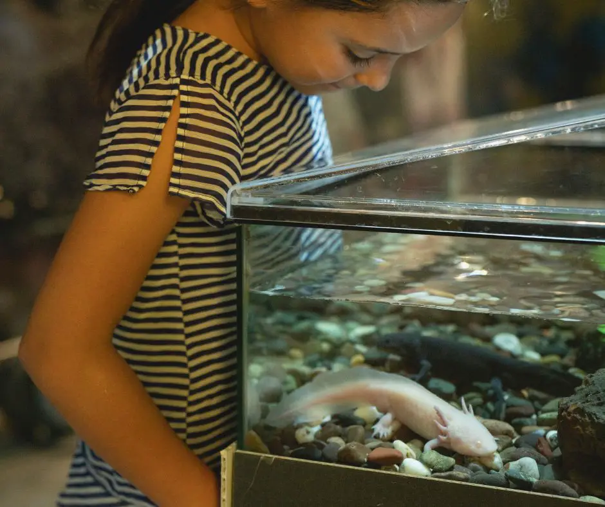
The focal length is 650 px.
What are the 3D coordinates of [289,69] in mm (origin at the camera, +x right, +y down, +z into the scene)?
(-14, -208, 733)

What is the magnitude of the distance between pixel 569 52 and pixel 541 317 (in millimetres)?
1824

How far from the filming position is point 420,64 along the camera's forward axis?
2.21m

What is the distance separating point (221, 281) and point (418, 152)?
0.34 meters

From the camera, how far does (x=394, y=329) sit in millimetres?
644

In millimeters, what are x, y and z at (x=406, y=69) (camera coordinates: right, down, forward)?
(351, -621, 2184)

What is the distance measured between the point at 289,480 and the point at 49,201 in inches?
42.9

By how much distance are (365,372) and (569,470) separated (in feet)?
0.68

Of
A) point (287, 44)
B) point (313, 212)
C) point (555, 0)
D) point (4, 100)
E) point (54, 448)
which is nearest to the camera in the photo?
point (313, 212)

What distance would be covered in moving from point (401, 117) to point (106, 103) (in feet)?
4.94

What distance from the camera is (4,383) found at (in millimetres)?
1517

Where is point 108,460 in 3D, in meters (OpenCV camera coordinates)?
(-0.20, 0.21, 0.67)

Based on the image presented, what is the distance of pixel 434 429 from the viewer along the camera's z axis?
2.02 feet

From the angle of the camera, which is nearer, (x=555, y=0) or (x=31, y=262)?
(x=31, y=262)

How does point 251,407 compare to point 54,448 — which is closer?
point 251,407

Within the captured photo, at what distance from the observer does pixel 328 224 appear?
58 cm

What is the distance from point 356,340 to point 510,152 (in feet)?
1.53

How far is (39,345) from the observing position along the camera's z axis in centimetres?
63

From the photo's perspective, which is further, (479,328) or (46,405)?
(46,405)

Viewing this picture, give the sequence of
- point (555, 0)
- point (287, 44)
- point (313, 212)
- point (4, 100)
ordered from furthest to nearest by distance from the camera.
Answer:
point (555, 0) > point (4, 100) > point (287, 44) > point (313, 212)

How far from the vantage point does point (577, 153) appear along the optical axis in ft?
3.45

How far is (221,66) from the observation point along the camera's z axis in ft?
2.30

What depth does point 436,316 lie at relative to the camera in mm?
638
